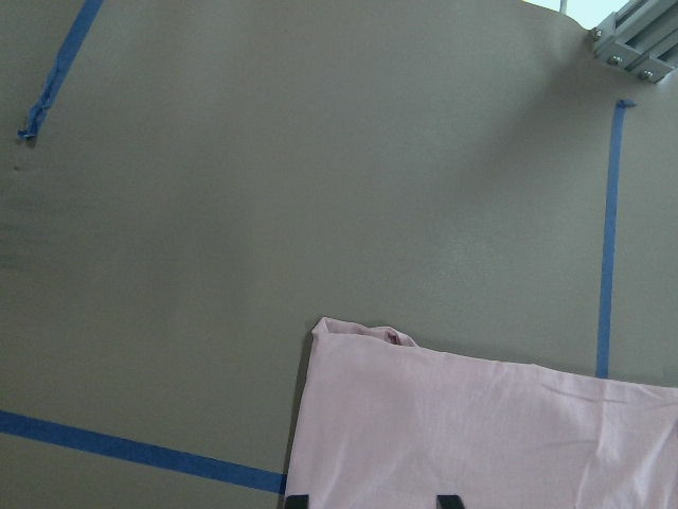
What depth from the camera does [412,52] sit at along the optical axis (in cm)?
37.4

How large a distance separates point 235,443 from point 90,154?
0.620 feet

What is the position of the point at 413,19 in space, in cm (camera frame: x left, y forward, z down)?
(-5.8, 38.2, -18.5)

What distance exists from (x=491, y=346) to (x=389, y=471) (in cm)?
10.5

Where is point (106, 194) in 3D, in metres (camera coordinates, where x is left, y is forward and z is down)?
(0.137, 0.290, -0.037)

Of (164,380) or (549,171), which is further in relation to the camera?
(549,171)

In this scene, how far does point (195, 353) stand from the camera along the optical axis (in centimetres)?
28.0

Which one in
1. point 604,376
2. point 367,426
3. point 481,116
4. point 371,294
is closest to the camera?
point 367,426

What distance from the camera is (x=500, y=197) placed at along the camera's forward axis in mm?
361

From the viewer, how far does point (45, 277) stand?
10.63 inches

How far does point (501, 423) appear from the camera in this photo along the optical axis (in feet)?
1.04

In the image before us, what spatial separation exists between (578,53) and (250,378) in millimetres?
376

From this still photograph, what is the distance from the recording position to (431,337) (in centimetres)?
32.0

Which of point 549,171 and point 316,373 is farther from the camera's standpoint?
point 549,171

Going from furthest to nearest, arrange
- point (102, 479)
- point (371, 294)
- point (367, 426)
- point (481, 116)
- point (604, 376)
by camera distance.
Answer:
point (481, 116) > point (604, 376) > point (371, 294) > point (367, 426) > point (102, 479)

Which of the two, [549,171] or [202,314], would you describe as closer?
[202,314]

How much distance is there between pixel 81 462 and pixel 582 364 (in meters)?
0.32

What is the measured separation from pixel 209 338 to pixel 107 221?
90mm

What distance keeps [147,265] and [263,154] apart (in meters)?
0.10

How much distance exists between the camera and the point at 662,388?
35.5cm

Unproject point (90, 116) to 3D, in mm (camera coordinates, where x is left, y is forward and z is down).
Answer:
(151, 299, -86)

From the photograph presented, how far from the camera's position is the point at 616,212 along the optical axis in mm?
384

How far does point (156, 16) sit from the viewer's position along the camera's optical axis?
326mm
